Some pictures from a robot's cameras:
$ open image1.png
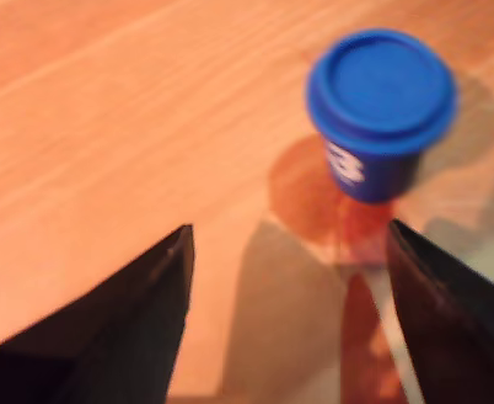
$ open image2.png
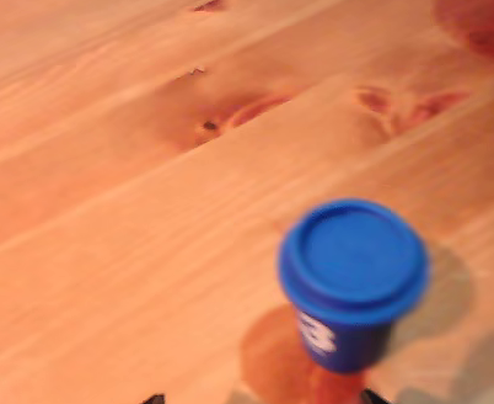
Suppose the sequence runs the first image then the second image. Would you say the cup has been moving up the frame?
No
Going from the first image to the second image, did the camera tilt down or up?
Up
